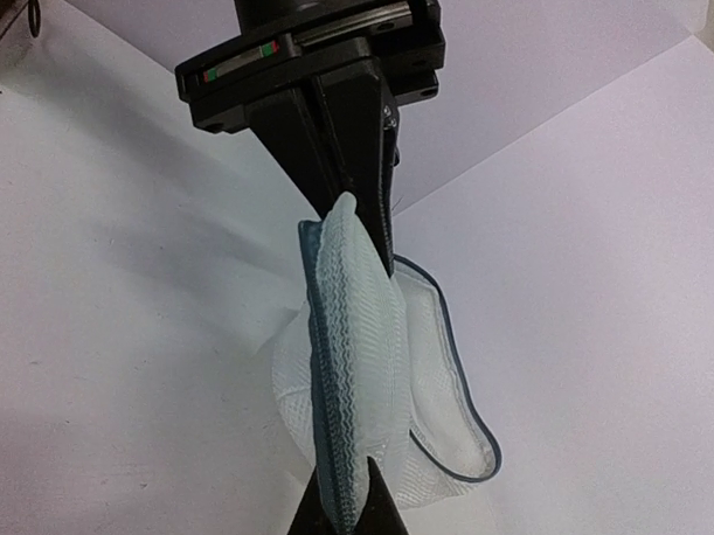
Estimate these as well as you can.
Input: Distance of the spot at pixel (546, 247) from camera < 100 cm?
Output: Yes
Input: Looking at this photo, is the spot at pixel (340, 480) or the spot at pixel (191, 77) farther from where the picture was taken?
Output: The spot at pixel (191, 77)
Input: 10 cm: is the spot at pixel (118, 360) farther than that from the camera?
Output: Yes
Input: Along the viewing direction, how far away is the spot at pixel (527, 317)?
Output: 68.2 cm
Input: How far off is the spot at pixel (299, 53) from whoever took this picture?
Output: 12.4 cm
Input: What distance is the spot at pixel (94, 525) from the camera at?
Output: 12.6 cm
